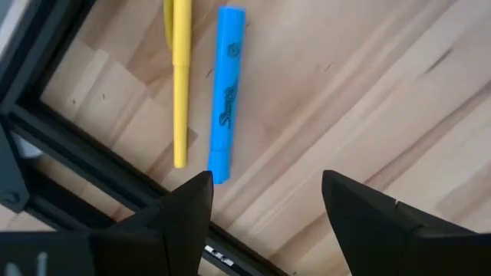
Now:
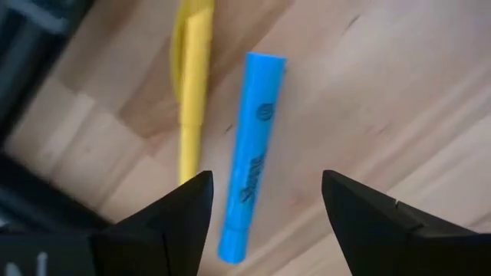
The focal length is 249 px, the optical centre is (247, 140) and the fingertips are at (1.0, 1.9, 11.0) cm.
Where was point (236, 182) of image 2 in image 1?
[216, 109]
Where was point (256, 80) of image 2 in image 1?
[225, 27]
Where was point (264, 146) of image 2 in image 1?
[235, 78]
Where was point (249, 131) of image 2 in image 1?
[223, 67]
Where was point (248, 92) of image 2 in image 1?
[221, 38]
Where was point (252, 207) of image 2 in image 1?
[231, 130]
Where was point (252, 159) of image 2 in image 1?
[227, 88]
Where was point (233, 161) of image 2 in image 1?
[213, 95]
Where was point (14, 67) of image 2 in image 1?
[54, 26]
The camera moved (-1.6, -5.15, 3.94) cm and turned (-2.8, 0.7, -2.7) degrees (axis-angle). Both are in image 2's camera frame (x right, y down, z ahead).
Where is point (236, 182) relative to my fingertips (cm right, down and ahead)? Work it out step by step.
Match in image 1: (216, 109)
Lens distortion: small
Corrected for the turn = (216, 109) rotated by (2.8, -0.7, 2.7) degrees = (214, 95)
Parallax in y = 95 - 182 = -87 px
Pixels from centre = 95 - 140 = -45 px
Depth = (focal length * move down - pixels from centre * move ahead) / parallax = (249 * (-5.15) - (-45) * 3.94) / (-87) = (-1282.35 - (-177.3)) / (-87) = -1105.05 / (-87) = 12.7 cm
Right of the camera = (x - centre x) * depth / focal length = (236 - 247) * 12.7 / 249 = -0.6 cm
Down from the camera = (y - centre y) * depth / focal length = (182 - 140) * 12.7 / 249 = 2.1 cm
From the fingertips = (right, down, depth) - fingertips = (-0.6, 2.1, 12.7) - (1.0, 1.9, 11.0) = (-1.6, 0.2, 1.7) cm
Between the fingers? maybe
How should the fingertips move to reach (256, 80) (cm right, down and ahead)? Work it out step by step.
Match in image 1: (225, 27)
Lens distortion: small
Corrected for the turn = (225, 27) rotated by (2.8, -0.7, 2.7) degrees = (227, 11)
Parallax in y = 11 - 80 = -69 px
Pixels from centre = 11 - 140 = -129 px
Depth = (focal length * move down - pixels from centre * move ahead) / parallax = (249 * (-5.15) - (-129) * 3.94) / (-69) = (-1282.35 - (-508.26)) / (-69) = -774.09 / (-69) = 11.2 cm
Right of the camera = (x - centre x) * depth / focal length = (256 - 247) * 11.2 / 249 = 0.4 cm
Down from the camera = (y - centre y) * depth / focal length = (80 - 140) * 11.2 / 249 = -2.7 cm
From the fingertips = (right, down, depth) - fingertips = (0.4, -2.7, 11.2) - (1.0, 1.9, 11.0) = (-0.6, -4.6, 0.2) cm
Between the fingers? no
